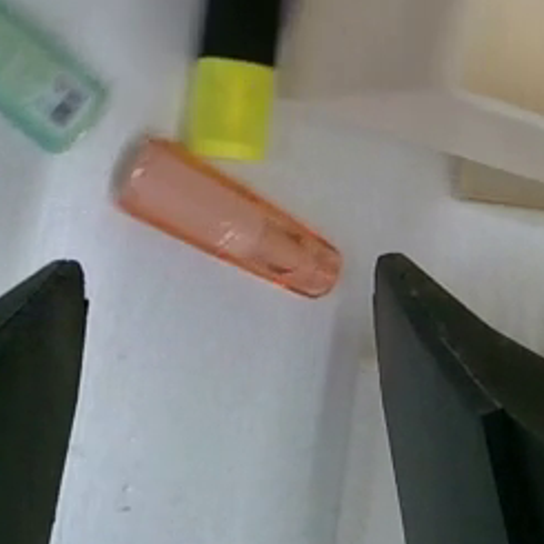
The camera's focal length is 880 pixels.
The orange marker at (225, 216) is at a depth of 29 cm.
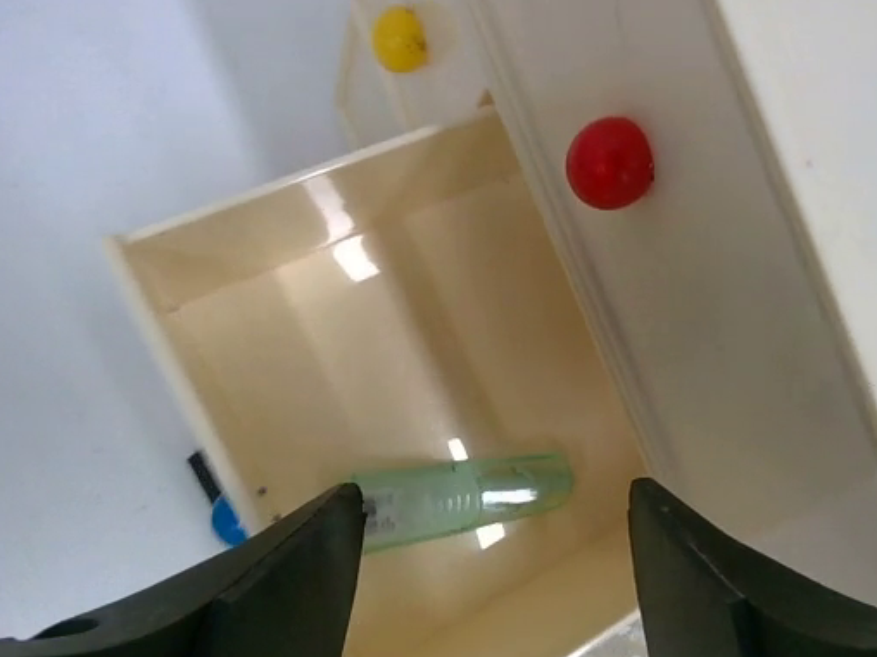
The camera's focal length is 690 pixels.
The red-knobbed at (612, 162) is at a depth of 14 cm.
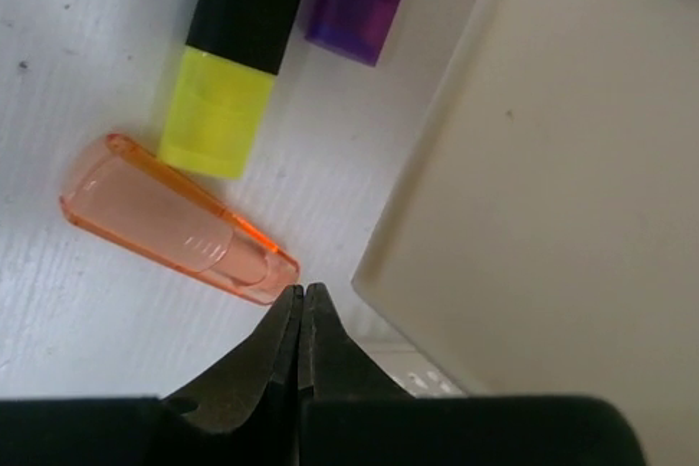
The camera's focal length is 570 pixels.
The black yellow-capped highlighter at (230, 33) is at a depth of 15 cm.
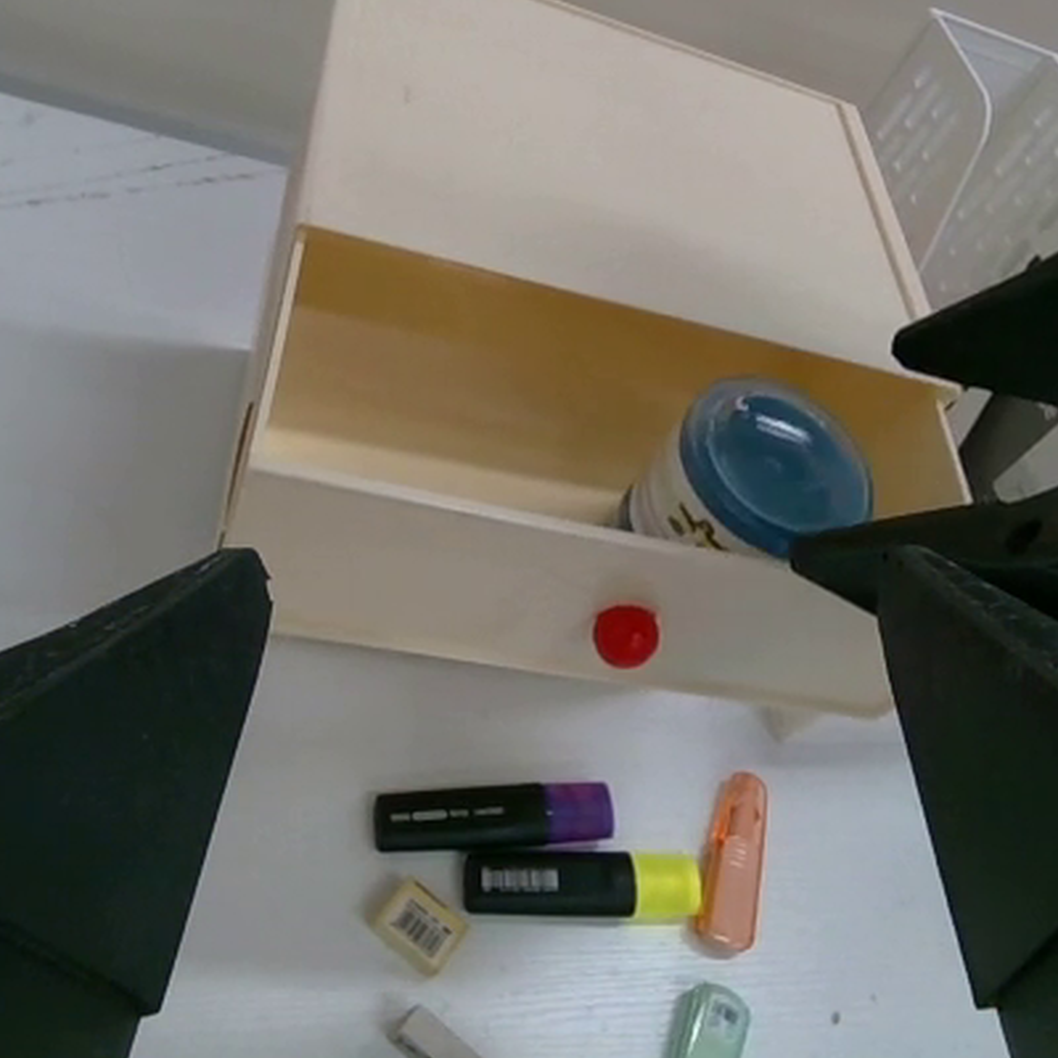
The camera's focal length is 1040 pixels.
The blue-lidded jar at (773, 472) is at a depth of 30 cm.
